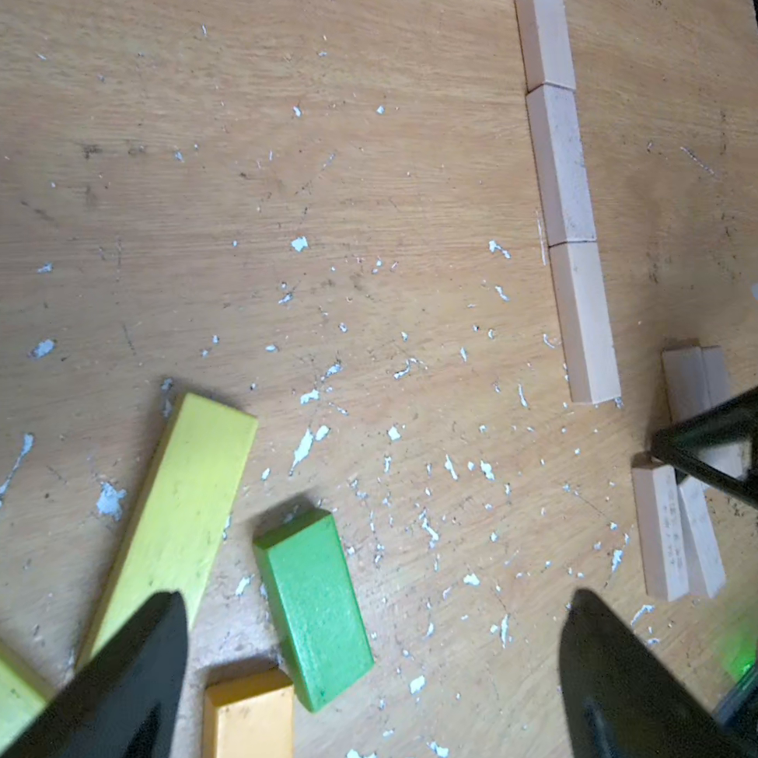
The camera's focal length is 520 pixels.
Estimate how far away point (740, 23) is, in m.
0.521
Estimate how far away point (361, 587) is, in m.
0.225
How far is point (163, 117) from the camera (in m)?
0.203
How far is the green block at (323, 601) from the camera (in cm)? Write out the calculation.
Actual size ≈ 3.3 cm
Edges: (272, 616), (355, 592)
Apparent size = sqrt((355 - 272)^2 + (616 - 592)^2) = 86 px
Distance from the camera = focal length * actual size / apparent size = 520 * 3.3 / 86 = 20.0 cm
